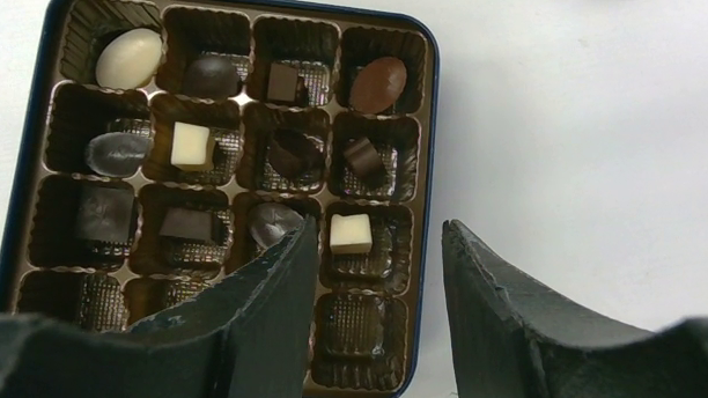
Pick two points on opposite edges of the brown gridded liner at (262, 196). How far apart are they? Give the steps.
Actual size: about 17.6 cm
Edge pixels: (35, 169), (423, 216)
Size in the image = sqrt((423 - 35)^2 + (216 - 169)^2) = 391 px
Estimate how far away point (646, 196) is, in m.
0.300
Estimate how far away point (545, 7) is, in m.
0.310
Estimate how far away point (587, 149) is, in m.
0.301
